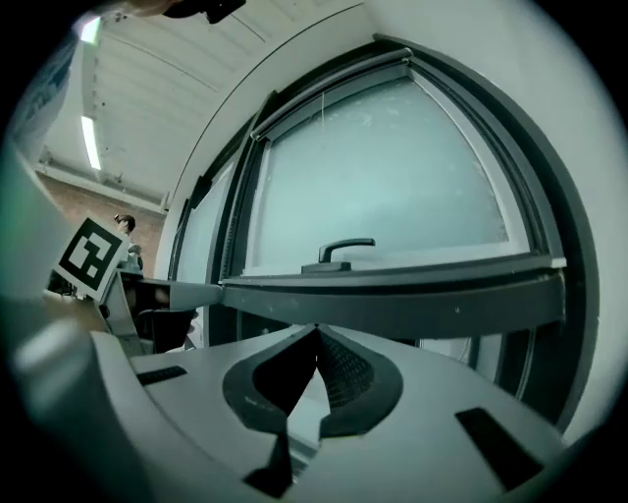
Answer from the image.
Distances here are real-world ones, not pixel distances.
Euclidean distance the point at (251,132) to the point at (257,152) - 0.160 meters
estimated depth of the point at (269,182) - 0.609 meters
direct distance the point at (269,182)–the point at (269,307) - 0.530 meters
